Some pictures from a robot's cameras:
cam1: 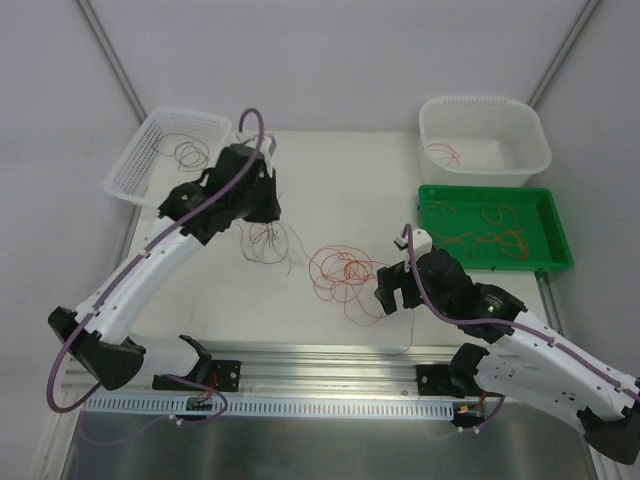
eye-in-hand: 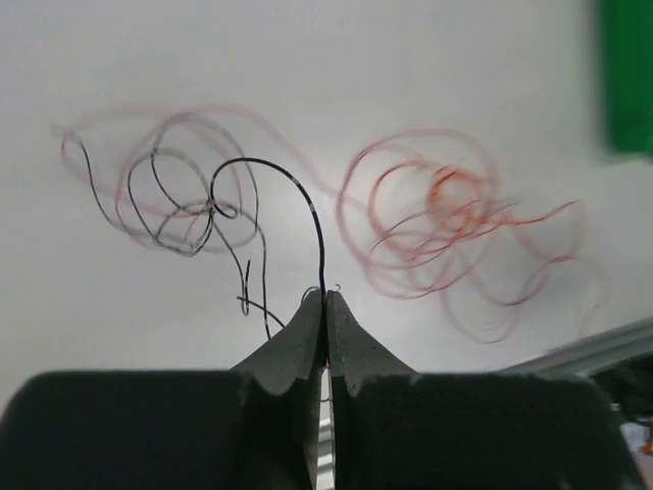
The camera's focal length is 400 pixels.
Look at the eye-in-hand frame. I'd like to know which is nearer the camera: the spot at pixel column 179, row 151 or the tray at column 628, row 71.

spot at pixel column 179, row 151

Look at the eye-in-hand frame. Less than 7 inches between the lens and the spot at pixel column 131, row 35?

No.

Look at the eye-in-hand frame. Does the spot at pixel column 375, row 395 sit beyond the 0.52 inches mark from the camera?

Yes.

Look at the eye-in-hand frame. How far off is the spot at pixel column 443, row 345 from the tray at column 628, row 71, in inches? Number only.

14.7

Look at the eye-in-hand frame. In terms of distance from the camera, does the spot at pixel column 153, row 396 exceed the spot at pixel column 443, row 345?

No.

